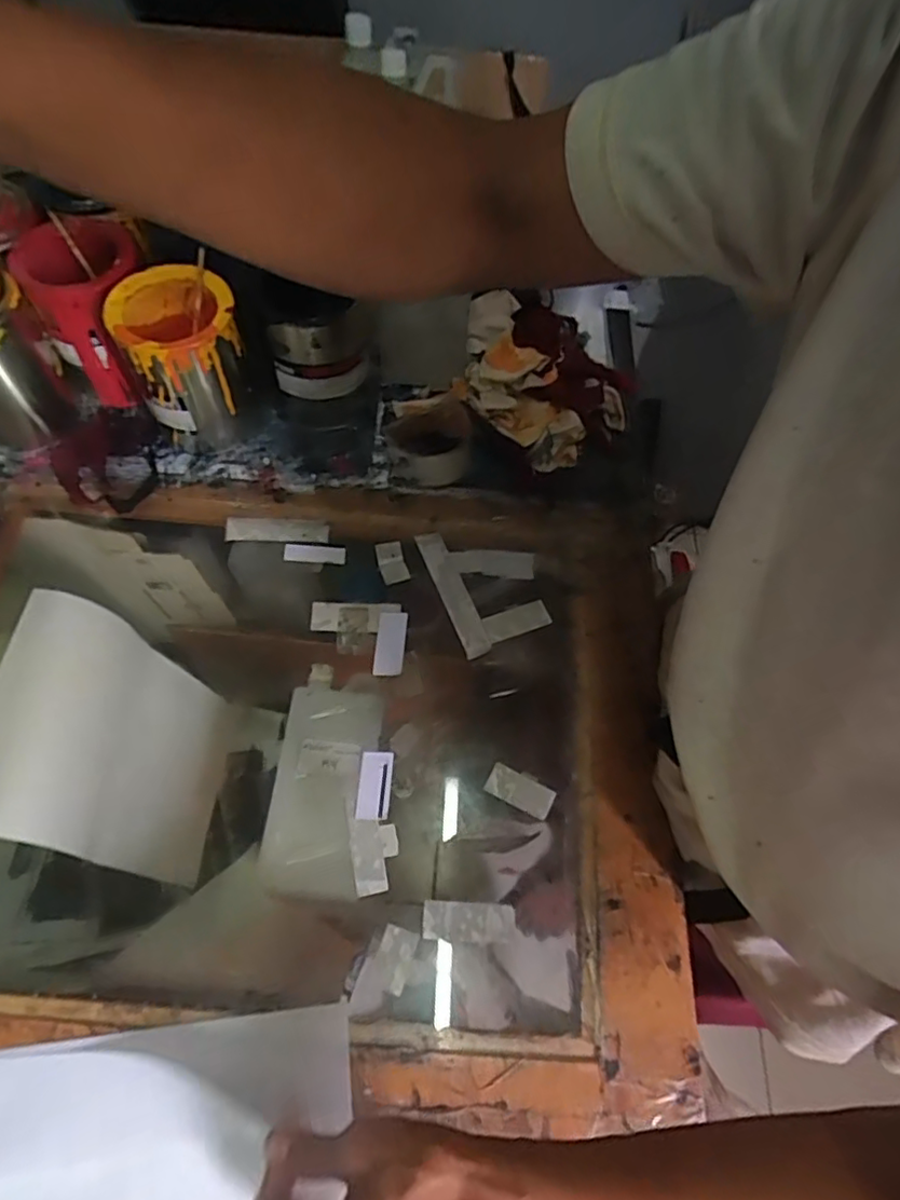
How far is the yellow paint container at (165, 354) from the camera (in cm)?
63.1
